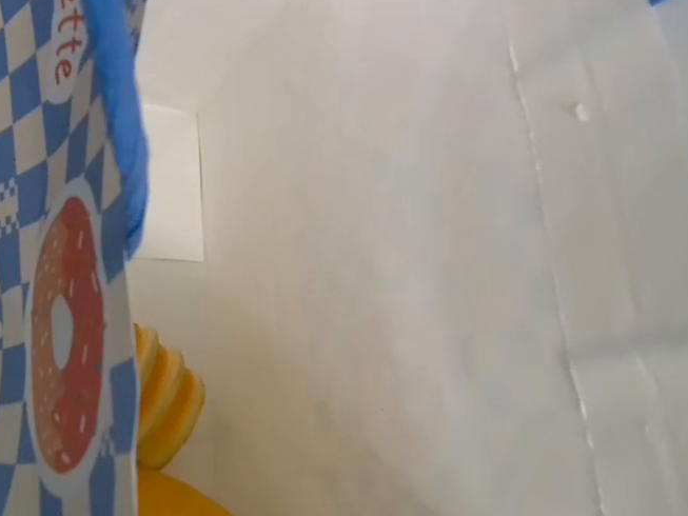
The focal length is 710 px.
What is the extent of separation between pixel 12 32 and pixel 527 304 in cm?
15.6

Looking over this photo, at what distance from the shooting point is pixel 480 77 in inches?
9.34

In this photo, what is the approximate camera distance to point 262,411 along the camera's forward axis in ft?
1.09

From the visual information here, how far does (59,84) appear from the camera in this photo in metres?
0.11

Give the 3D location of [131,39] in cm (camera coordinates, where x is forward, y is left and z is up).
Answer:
(10.4, 3.3, 3.2)

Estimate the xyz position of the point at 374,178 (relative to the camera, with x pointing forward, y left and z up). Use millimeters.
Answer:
(275, -8, 28)

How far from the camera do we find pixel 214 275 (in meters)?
0.38

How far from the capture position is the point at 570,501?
0.21 m

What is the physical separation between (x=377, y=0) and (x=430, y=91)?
1.69 inches

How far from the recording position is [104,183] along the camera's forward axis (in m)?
0.10

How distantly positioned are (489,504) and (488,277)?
62 mm

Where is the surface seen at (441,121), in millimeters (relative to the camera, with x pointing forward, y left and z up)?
(250, -28, 42)

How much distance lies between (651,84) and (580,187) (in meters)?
0.03

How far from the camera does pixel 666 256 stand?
0.19 meters

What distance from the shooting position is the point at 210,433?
0.36 metres

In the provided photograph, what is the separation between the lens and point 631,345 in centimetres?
19.8

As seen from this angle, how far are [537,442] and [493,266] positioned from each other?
4.7cm
